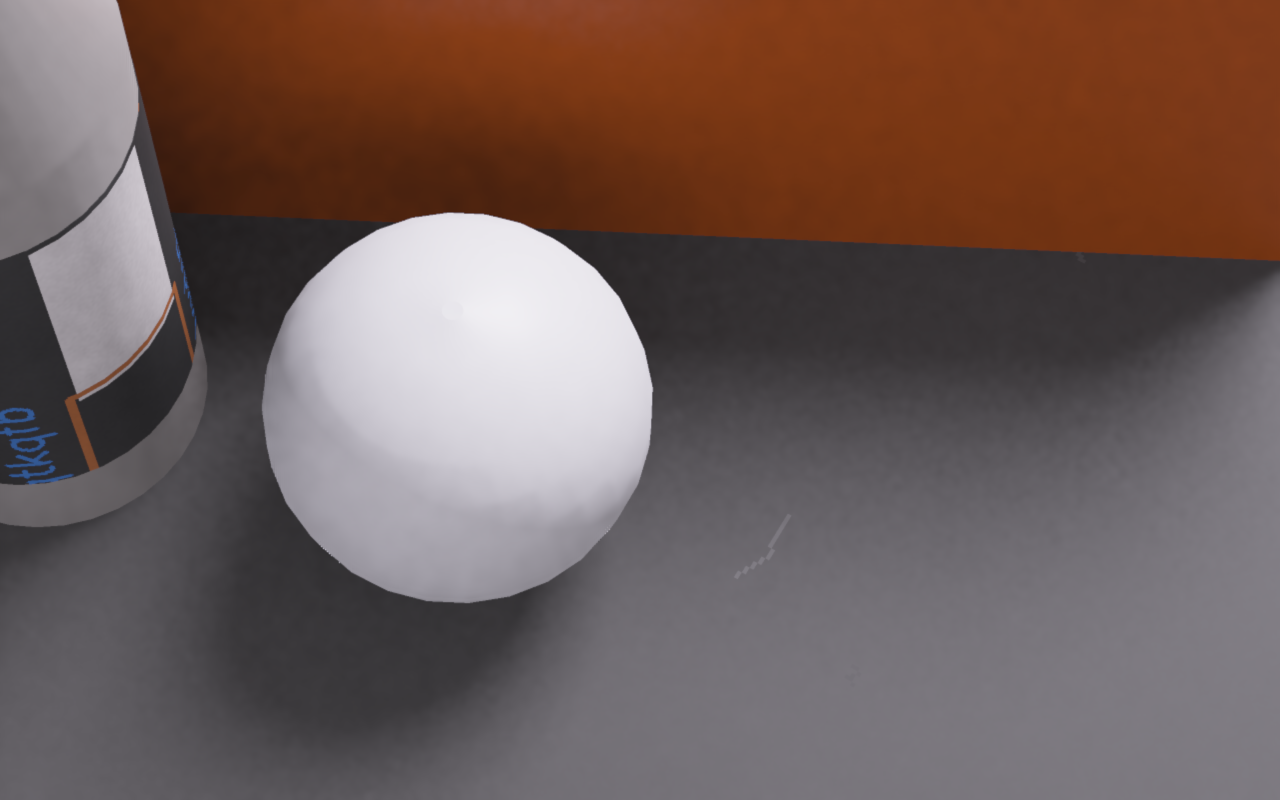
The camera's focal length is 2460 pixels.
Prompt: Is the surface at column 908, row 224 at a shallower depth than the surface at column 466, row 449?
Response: No

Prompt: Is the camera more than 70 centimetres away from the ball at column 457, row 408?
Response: No

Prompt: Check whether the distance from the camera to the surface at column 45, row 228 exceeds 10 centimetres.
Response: Yes

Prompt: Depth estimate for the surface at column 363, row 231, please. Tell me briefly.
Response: I'd estimate 40.7 centimetres.

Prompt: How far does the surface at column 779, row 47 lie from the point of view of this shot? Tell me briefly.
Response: Approximately 36.2 centimetres.

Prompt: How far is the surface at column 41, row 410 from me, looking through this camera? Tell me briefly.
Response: About 34.8 centimetres from the camera.

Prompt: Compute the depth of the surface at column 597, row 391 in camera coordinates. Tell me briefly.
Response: 34.1 centimetres or so.

